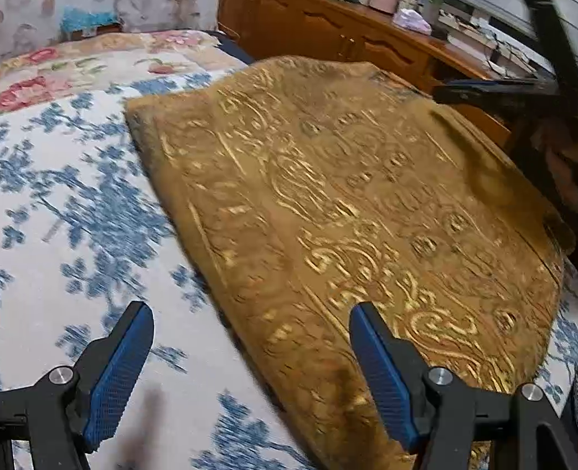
Give a pixel on a matt floral cotton bedspread, and its distance along the optical axis in mm. (38, 205), 181 millimetres
Between the surface at (173, 25) and the surface at (40, 63), which is nearer the lens? The surface at (40, 63)
What depth would a depth sensor at the camera report for the surface at (73, 69)? 833 millimetres
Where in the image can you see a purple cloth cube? No purple cloth cube in view, so I can't say.
Give a pixel on a gold-brown cloth, and its distance along the optical axis in mm. (342, 205), 208 millimetres
